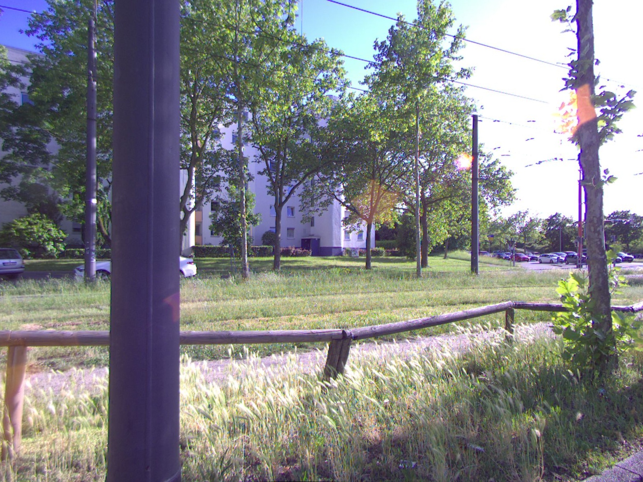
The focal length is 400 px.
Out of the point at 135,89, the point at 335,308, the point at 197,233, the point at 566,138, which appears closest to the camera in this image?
the point at 135,89

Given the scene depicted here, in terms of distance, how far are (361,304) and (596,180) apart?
5886mm

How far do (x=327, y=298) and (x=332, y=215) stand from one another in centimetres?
4257

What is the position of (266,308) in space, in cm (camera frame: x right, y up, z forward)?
(-119, -139, 836)

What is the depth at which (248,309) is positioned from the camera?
8.49m

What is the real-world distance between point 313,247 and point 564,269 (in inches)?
1893

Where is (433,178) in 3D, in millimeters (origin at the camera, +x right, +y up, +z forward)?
(9177, 4926, 33109)

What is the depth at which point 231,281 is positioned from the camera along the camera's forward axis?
11.8m

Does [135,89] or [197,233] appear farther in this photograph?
[197,233]

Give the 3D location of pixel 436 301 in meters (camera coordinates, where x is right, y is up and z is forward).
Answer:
(2.94, -1.50, 10.29)

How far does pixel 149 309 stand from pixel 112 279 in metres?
5.93

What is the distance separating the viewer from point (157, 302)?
9.41 m

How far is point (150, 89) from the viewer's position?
180 centimetres

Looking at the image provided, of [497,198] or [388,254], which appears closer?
[497,198]

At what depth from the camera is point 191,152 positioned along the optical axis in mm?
20858

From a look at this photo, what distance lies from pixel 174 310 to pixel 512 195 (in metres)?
31.7

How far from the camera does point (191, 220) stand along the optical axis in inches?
1596

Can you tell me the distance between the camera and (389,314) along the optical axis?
8.10 meters

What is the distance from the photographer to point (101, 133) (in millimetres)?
1768

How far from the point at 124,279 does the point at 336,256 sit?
30676 millimetres

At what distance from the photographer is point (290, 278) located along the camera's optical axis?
15.6 meters

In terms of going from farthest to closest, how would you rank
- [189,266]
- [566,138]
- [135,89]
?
[189,266]
[566,138]
[135,89]

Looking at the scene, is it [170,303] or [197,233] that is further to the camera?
[197,233]
